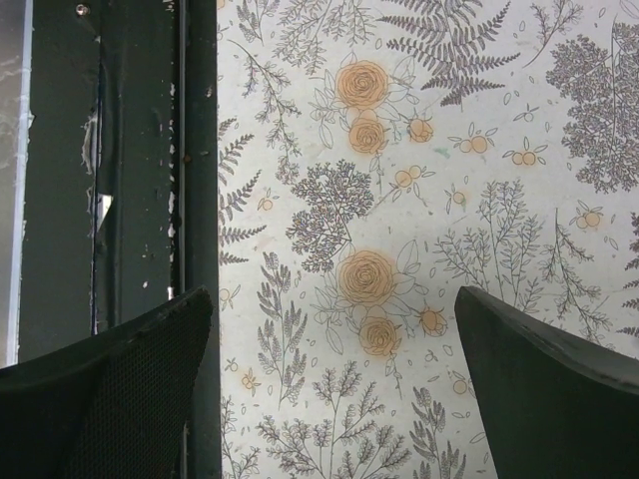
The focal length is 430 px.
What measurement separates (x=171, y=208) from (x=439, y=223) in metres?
0.20

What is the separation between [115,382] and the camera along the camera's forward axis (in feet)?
0.29

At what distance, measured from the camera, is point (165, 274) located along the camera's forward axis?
32.6 centimetres

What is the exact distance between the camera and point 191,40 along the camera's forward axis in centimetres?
35.7

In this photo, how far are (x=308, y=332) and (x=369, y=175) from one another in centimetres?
12.3

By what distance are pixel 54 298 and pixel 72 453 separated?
303 mm

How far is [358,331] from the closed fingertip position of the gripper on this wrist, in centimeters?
16.3

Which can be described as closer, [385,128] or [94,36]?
[385,128]

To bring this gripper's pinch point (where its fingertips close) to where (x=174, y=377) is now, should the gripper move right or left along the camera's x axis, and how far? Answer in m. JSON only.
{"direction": "left", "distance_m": 0.045}

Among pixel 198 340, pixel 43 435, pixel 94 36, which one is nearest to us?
pixel 43 435

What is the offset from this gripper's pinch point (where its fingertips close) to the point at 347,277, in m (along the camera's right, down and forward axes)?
(0.015, 0.008, 0.161)

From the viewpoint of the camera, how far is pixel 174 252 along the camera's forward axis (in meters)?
0.33

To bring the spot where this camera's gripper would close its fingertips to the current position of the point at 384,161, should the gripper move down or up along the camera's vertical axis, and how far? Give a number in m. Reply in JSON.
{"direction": "up", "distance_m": 0.078}

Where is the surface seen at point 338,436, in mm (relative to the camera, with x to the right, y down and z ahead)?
(14, 136, 295)

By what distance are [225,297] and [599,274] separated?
26.6 centimetres

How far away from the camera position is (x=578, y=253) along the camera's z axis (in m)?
0.29

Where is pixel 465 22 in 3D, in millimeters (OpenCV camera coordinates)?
(113, -167, 328)

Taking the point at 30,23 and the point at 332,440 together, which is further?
the point at 30,23

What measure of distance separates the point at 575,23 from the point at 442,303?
9.27 inches

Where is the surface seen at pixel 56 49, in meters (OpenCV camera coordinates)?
(-0.217, -0.157, 0.363)

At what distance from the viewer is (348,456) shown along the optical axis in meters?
0.29

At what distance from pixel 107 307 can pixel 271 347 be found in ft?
0.42

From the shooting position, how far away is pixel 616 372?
7.3 cm

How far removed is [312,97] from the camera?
0.33 meters

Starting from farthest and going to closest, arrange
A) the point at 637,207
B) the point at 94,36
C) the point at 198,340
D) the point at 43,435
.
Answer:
the point at 94,36, the point at 637,207, the point at 198,340, the point at 43,435

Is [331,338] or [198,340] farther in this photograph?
[331,338]

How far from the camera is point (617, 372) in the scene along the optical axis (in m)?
0.07
